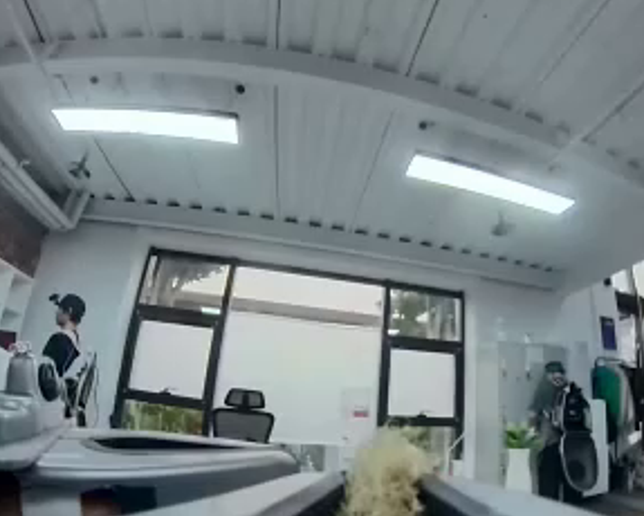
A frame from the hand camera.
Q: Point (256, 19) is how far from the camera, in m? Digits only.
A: 1.67
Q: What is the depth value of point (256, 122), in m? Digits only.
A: 2.36
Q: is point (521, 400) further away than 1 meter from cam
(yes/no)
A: yes
